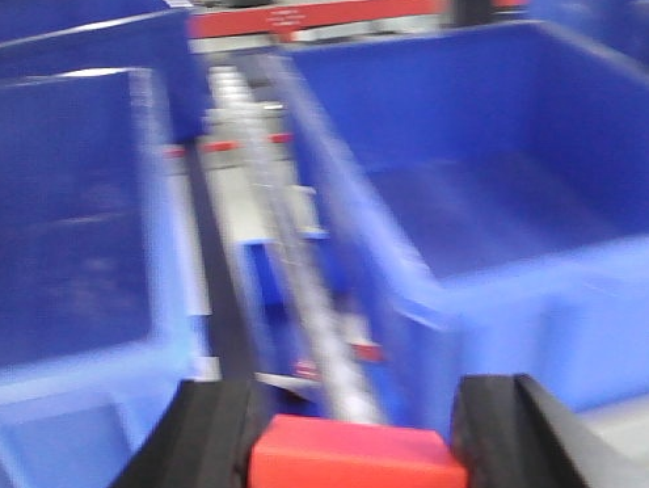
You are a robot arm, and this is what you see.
Operator: Compute the depth of pixel (620, 459) in camera coordinates.
Robot: 8.4 centimeters.
Operator: Is pixel (532, 219) nearer than 38 centimeters to the camera or not? Reply YES or NO.
Robot: NO.
Operator: Distance of pixel (463, 160) from the lens?
Robot: 87.9 centimeters.
